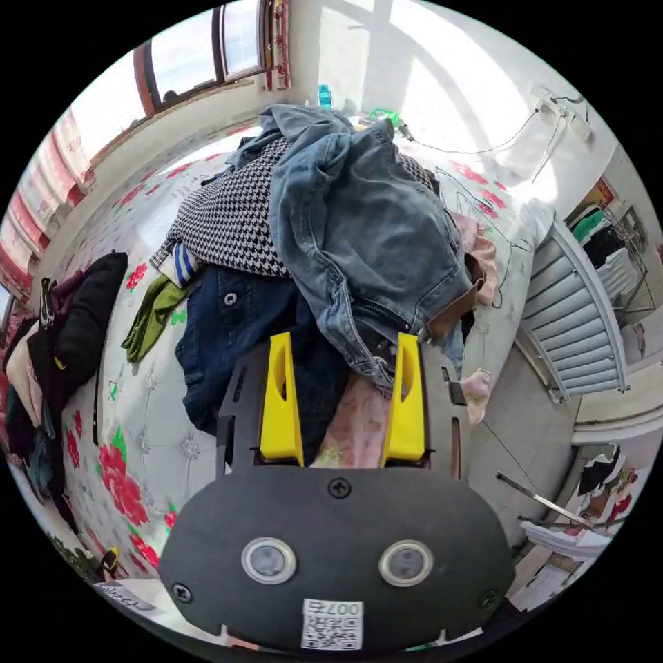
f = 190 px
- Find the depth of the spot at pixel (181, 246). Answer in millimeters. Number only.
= 265
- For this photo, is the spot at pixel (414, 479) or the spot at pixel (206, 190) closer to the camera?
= spot at pixel (414, 479)
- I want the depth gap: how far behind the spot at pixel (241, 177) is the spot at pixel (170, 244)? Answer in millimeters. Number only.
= 57
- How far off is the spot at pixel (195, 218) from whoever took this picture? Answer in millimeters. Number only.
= 256
